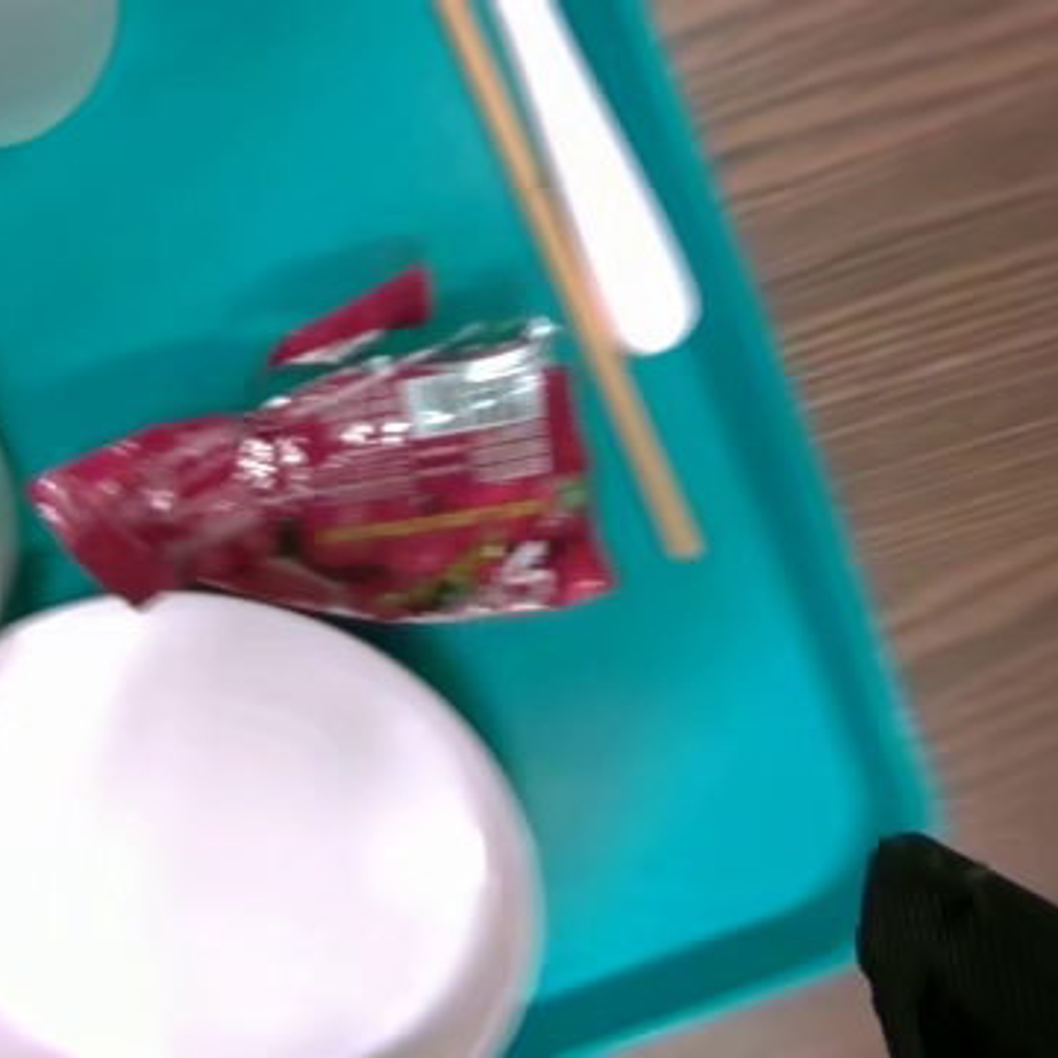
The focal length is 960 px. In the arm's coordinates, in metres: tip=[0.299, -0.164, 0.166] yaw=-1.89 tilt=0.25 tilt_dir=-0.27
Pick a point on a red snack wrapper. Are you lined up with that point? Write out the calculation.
Red snack wrapper: pixel (380, 501)
Spot straight below the gripper: (417, 545)
Error right in the picture ≈ -0.009 m
Error up in the picture ≈ 0.012 m
Picture right, in the arm's axes = (cos(yaw), sin(yaw)) = (cos(-1.89), sin(-1.89)) = (-0.314, -0.949)
Picture up, in the arm's axes = (-sin(yaw), cos(yaw)) = (0.949, -0.314)
Move = error right * picture right + error up * picture up = -0.009 * (-0.314, -0.949) + 0.012 * (0.949, -0.314) = (0.014, 0.005) m
Goal = tip + move = (0.299, -0.164) + (0.014, 0.005) = (0.313, -0.159) m
Distance to move = sqrt(0.014^2 + 0.005^2) = 0.015 m
Lined up (within 0.02 m)? 0.015 < 0.02, so yes
